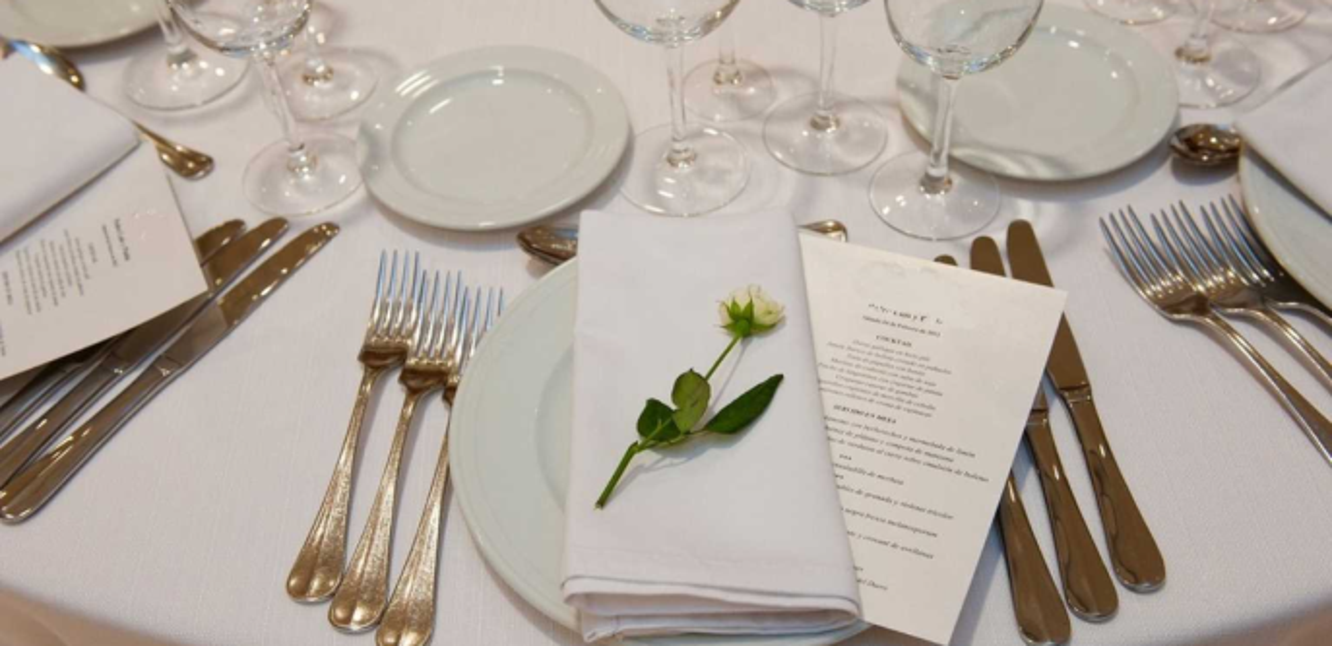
distance from camera to the rimmed white plate located at <493, 138>?

approximately 98.7 cm

Is the silver spoon located at <569, 239> out past 200 cm from the camera? Yes or no?

no

Please tell me the depth of the silver knife located at <1090, 433> as seen from the camera.

approximately 78.9 cm

Depth check: which is nearer the camera, the silver fork located at <417, 385> or the wine glass located at <728, 84>?

the silver fork

The point at <821, 555> to the silver fork located at <417, 385>, how far?

approximately 24.4 cm

The point at <344, 115> is how far from the camera?

approximately 103.7 cm

Which lies at a shorter distance from the camera: the point at <652, 18> or the point at <821, 555>?

the point at <821, 555>

